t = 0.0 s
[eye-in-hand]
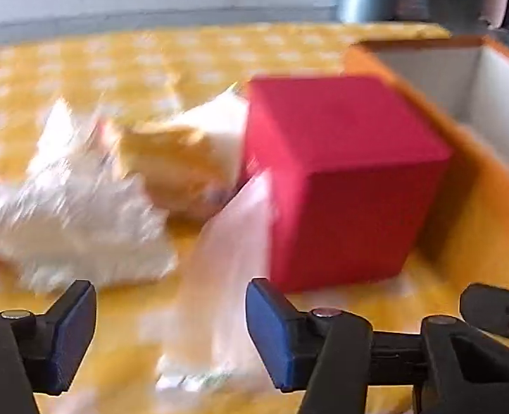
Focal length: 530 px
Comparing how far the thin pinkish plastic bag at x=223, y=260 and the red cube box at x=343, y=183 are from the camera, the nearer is the red cube box.
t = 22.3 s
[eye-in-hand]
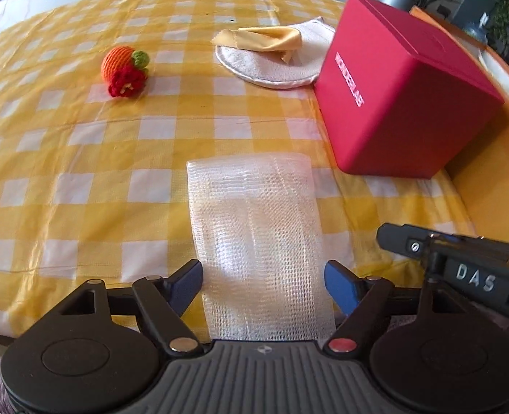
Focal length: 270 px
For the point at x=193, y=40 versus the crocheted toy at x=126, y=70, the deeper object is the point at x=193, y=40.
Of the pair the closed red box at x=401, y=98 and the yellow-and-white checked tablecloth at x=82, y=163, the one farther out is the yellow-and-white checked tablecloth.
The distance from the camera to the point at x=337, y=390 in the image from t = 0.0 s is eight centimetres.
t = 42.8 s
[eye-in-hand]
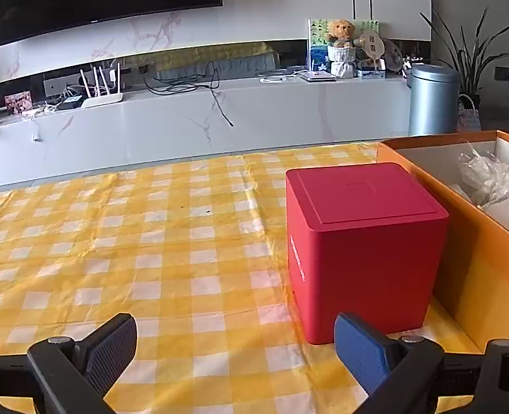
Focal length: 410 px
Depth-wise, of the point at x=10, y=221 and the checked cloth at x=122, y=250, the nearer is the checked cloth at x=122, y=250.
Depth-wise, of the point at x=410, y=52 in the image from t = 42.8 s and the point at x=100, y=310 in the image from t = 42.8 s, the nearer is the point at x=100, y=310 in the image from t = 42.8 s.
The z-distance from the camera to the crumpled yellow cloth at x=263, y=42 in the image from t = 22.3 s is twenty-six centimetres.
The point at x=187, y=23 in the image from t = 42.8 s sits one hundred eighty-six centimetres from the camera.
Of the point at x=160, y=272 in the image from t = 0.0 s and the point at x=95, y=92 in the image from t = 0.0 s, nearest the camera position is the point at x=160, y=272 in the image from t = 0.0 s.
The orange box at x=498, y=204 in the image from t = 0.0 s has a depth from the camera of thirty-four centimetres.
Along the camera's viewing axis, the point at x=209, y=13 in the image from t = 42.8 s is one hundred eighty-five centimetres out.
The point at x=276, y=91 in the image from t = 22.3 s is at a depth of twenty-five centimetres.
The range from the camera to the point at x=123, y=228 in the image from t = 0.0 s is thirty-two centimetres.
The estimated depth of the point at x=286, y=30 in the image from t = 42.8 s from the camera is one hundred ninety-five centimetres.
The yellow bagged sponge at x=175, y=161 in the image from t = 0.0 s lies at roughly thirty-eight centimetres from the camera.
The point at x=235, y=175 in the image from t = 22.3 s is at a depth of eighteen centimetres.
